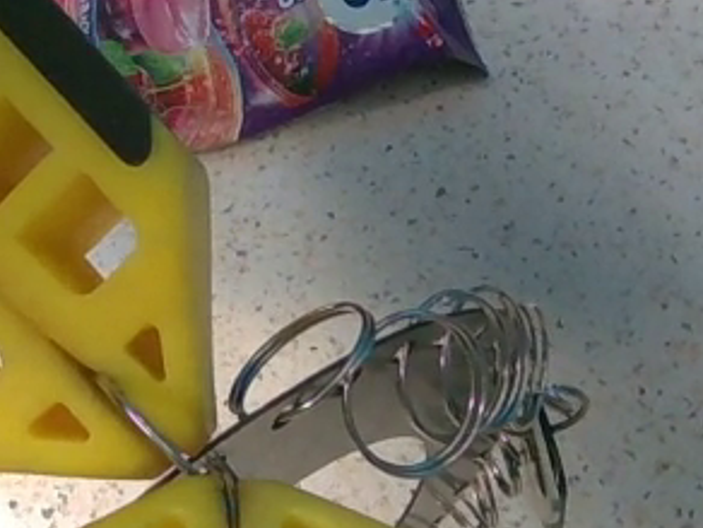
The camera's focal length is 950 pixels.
1. From where this photo was taken, how far away is point [42, 389]? (in inches)
Approx. 4.0 in
2. From where this photo was taken, how far away is point [95, 249]? (in inches)
Approx. 4.2 in
3. From where this photo was taken, how far away is the purple sweet bag at [270, 3]? (in inches)
Approx. 14.2 in
4. From where this photo was taken, how far away is point [369, 304]? (in inches)
Approx. 12.7 in
5. From where this photo was taken, how far away is point [1, 329]? (in inches)
Approx. 3.8 in
6. From where this photo was taken, how far away is point [99, 191]? (in inches)
Approx. 3.9 in
7. How far away does point [299, 186] sit from the point where this was shot? (in inches)
Approx. 13.8 in
8. Range to point [299, 218]? (in inches)
Approx. 13.6 in
